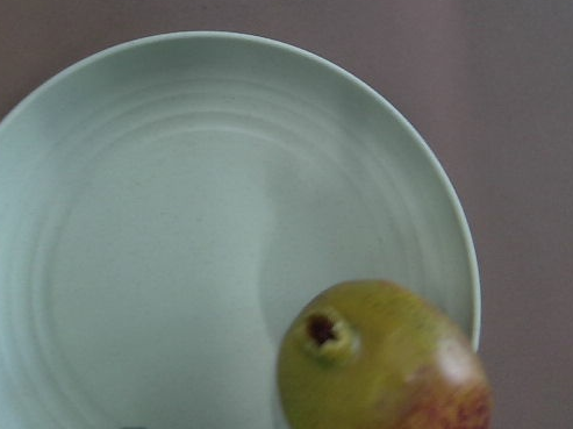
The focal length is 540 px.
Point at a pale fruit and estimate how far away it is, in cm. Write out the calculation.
Location: (372, 358)
Opposite edges: (279, 354), (475, 354)
Apparent size = 475 - 279 = 196 px
Physical size ~ 7.3 cm
Depth = focal length * physical size / apparent size = 540 * 7.3 / 196 = 20.1 cm
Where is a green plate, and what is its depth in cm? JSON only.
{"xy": [148, 220], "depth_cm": 24.8}
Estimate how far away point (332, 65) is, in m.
0.231
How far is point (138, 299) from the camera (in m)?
0.247
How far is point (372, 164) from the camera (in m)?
0.245
